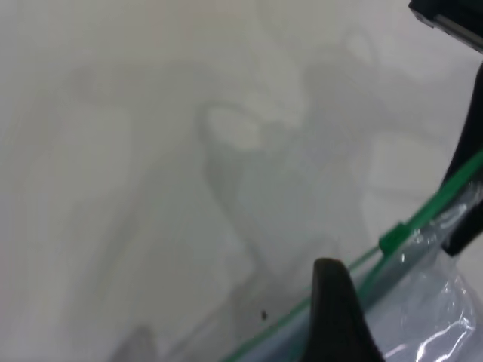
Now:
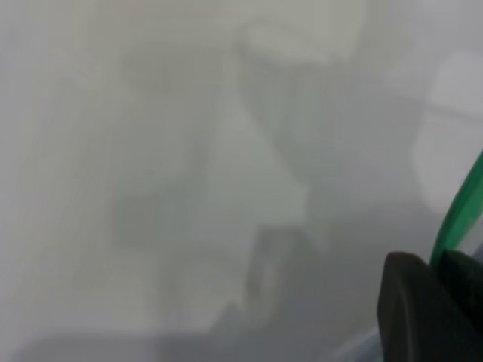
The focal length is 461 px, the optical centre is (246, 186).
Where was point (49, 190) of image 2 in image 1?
out of view
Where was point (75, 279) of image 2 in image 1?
out of view
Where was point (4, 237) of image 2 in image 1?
out of view
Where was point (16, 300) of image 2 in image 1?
out of view
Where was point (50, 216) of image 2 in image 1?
out of view
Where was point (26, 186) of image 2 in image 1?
out of view
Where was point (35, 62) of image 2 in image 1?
out of view
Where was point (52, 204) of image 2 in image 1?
out of view
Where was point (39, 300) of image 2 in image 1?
out of view
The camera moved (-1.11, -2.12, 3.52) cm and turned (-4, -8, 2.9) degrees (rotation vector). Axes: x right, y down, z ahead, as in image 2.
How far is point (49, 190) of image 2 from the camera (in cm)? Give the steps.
Match in image 1: out of view, so can't triangulate
Depth by eye ~ 23.5 cm
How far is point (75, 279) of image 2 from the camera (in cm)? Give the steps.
Match in image 1: out of view, so can't triangulate
Depth by eye ~ 22.3 cm
